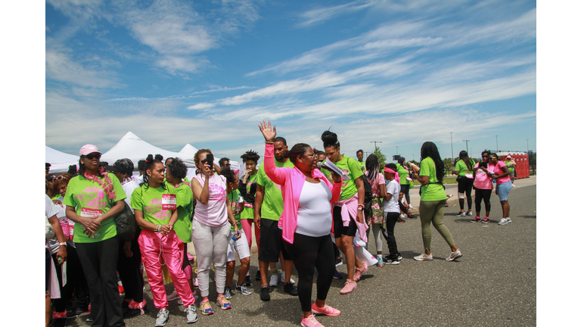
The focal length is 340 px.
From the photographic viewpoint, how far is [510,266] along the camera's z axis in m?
5.00

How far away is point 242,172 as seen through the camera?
17.4 feet

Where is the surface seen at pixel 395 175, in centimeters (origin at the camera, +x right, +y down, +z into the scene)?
(202, 23, 648)

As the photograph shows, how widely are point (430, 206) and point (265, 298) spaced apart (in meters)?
3.13

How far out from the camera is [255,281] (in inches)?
200

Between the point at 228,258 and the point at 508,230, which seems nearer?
the point at 228,258

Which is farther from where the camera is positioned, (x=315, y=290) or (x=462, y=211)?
(x=462, y=211)

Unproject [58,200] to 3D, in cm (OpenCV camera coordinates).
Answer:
(-288, 47, 416)

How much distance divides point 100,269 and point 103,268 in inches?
2.1

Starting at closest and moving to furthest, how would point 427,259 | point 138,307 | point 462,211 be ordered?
point 138,307
point 427,259
point 462,211

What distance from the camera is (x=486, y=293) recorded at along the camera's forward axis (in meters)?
4.02

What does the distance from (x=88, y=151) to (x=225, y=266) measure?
79.0 inches

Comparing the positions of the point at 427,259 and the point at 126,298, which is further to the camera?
the point at 427,259

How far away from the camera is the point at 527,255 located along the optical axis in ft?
18.3

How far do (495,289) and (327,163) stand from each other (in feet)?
8.83

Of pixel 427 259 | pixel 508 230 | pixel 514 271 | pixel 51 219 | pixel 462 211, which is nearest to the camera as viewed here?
pixel 51 219

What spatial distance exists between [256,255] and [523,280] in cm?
425

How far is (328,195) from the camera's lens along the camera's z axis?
3449mm

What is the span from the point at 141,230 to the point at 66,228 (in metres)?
0.91

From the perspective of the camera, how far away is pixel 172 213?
155 inches

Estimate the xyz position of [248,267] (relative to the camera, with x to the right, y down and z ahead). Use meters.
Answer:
(-0.56, 1.39, 4.47)

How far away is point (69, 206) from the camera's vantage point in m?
3.40

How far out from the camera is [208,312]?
12.6 feet
